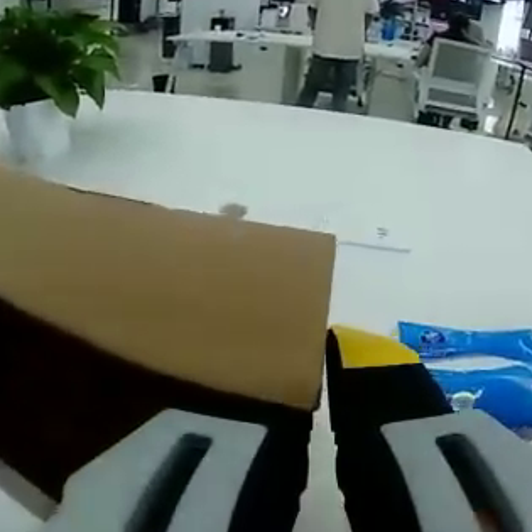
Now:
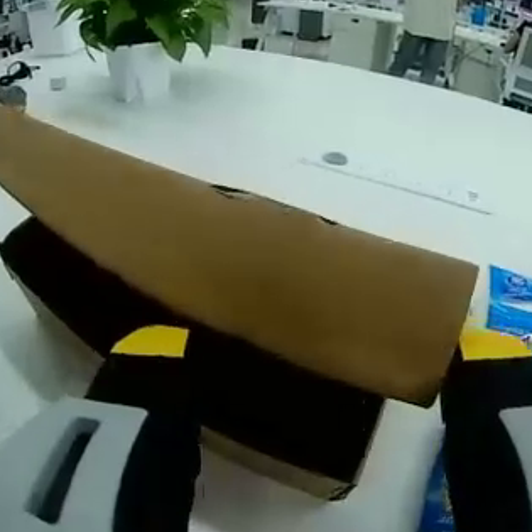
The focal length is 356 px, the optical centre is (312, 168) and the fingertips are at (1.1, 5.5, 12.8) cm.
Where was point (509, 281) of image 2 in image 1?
[425, 338]
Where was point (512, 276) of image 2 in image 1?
[429, 331]
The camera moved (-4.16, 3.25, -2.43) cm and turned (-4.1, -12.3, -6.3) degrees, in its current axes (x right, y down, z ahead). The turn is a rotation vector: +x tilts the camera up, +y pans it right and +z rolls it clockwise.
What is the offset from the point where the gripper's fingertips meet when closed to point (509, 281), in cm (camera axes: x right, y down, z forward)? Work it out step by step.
Same point in image 1: (425, 338)
Lens distortion: too large to triangulate
Depth ≈ 25.6 cm
Right of the camera ≈ 16.6 cm
Down from the camera ≈ 9.5 cm
Offset = (right, down, depth) − fingertips = (16.6, 9.5, 25.6) − (1.1, 5.5, 12.8) = (15.5, 4.0, 12.8) cm
Between the fingers? no
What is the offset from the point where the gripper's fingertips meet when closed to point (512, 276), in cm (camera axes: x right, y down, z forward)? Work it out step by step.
Same point in image 1: (429, 331)
Lens distortion: too large to triangulate
Depth ≈ 26.2 cm
Right of the camera ≈ 17.3 cm
Down from the camera ≈ 9.3 cm
Offset = (right, down, depth) − fingertips = (17.3, 9.3, 26.2) − (1.1, 5.5, 12.8) = (16.2, 3.8, 13.4) cm
Between the fingers? no
